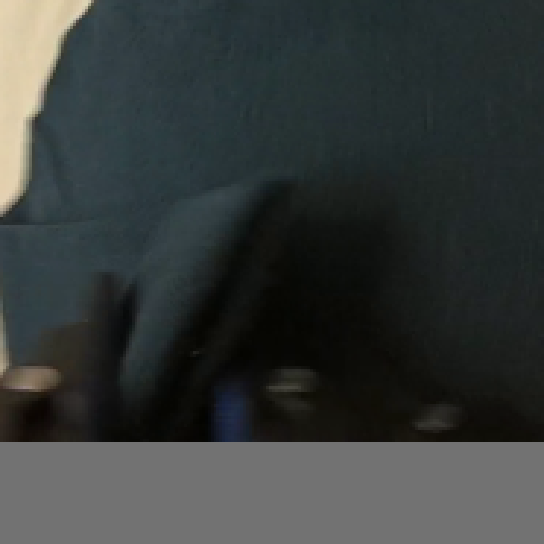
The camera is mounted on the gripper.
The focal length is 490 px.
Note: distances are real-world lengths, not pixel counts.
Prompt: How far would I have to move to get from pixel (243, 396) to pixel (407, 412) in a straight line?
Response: Approximately 1.1 inches

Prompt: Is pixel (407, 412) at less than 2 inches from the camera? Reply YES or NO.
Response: NO

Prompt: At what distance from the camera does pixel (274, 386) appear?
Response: Approximately 3.3 inches

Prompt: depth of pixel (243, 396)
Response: Approximately 3.3 inches

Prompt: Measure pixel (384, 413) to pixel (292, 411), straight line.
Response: Approximately 0.6 inches

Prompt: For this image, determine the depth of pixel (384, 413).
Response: Approximately 3.0 inches

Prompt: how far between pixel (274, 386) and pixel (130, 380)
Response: Approximately 1.1 inches

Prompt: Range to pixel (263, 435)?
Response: Approximately 2.9 inches

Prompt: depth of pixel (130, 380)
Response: Approximately 3.6 inches

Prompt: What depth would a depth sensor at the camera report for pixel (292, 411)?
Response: Approximately 3.0 inches

